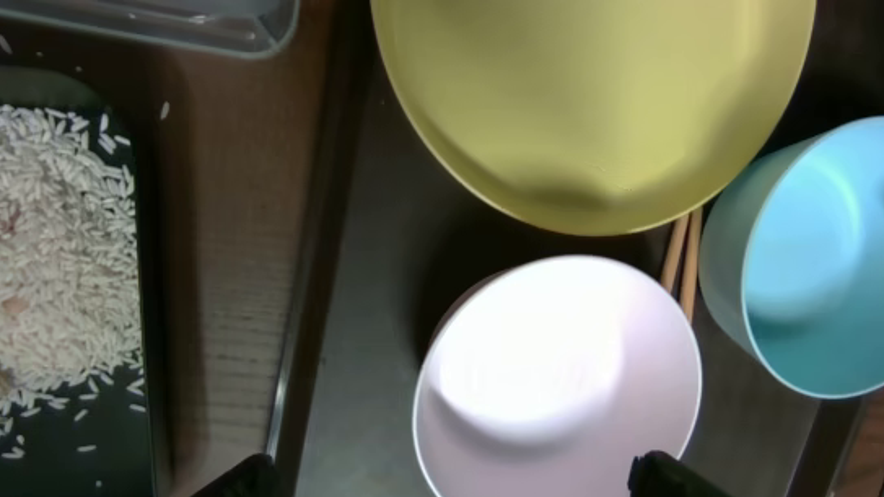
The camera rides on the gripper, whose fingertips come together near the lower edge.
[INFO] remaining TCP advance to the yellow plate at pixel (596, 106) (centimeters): 17
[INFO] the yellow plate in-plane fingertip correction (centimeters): right: 6 / up: 4
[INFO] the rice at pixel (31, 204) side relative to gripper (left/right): left
